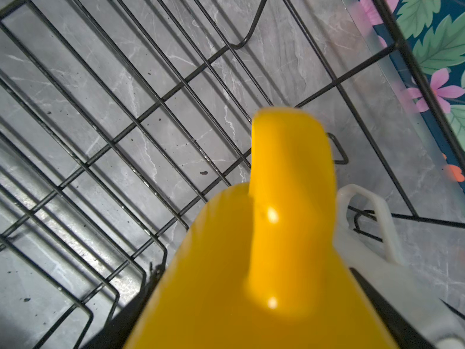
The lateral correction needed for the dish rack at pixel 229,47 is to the left.
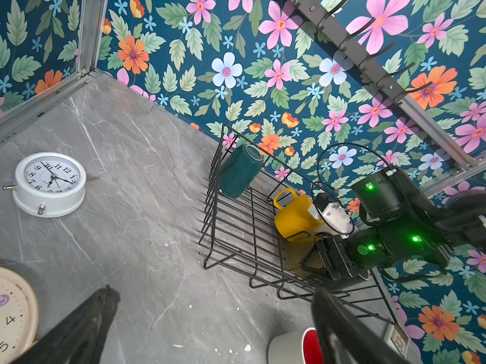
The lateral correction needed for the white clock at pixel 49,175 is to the left.
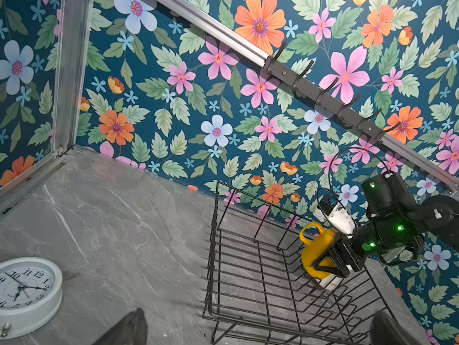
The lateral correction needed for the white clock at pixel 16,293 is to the left.
